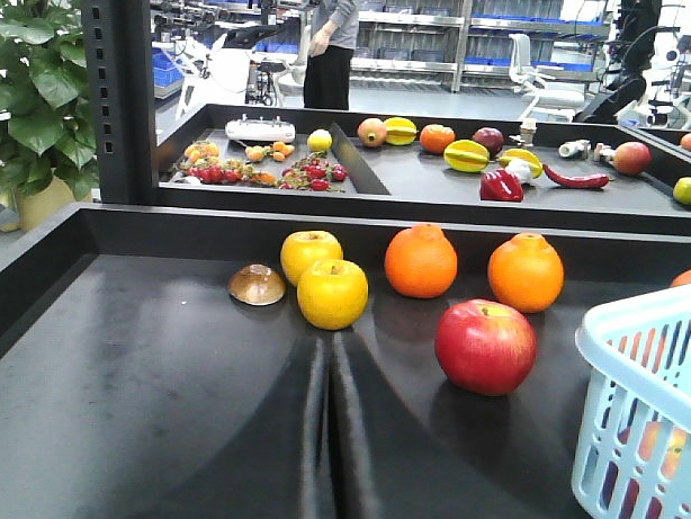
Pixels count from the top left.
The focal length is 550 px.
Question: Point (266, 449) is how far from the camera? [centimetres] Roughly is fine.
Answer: 8 cm.

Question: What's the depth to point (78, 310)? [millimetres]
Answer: 651 mm.

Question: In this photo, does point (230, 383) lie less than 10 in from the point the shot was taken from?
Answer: No.

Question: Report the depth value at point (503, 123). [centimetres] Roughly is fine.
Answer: 152 cm.

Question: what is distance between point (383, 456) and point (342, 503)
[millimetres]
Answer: 31 mm.

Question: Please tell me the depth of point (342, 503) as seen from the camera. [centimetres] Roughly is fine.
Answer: 10 cm.

